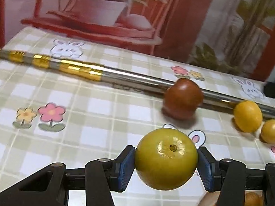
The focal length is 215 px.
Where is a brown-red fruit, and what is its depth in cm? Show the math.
Location: (183, 98)
Edge pixels: (171, 118), (193, 81)
Size in pixels = √((193 − 171)² + (118 − 81)²) = 43 px
Physical size ≈ 6.6 cm
Distance = focal length × physical size / size in pixels = 215 × 6.6 / 43 = 33.0 cm
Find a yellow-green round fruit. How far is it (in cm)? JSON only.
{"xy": [166, 158], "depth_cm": 12.4}
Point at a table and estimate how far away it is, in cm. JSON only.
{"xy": [82, 112], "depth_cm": 29.7}
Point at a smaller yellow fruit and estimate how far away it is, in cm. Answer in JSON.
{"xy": [271, 131], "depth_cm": 35.5}
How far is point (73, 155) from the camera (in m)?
0.24
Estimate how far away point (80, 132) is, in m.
0.27
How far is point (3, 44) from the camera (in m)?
0.54
